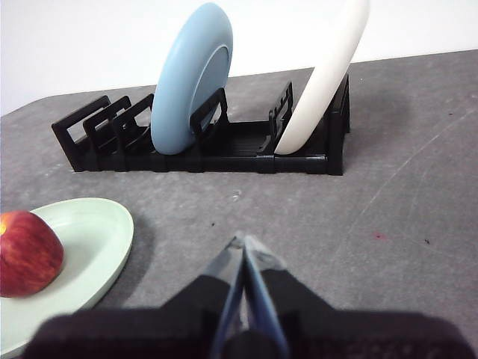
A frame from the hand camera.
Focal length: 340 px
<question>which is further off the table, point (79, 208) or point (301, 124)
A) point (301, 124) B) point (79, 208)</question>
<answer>A) point (301, 124)</answer>
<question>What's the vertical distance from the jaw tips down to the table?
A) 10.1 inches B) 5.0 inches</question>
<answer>B) 5.0 inches</answer>
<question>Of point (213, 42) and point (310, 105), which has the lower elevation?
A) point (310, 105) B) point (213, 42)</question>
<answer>A) point (310, 105)</answer>
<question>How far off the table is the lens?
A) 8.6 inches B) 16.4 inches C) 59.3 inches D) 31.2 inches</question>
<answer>A) 8.6 inches</answer>
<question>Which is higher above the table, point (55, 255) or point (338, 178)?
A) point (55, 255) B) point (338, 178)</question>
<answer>A) point (55, 255)</answer>
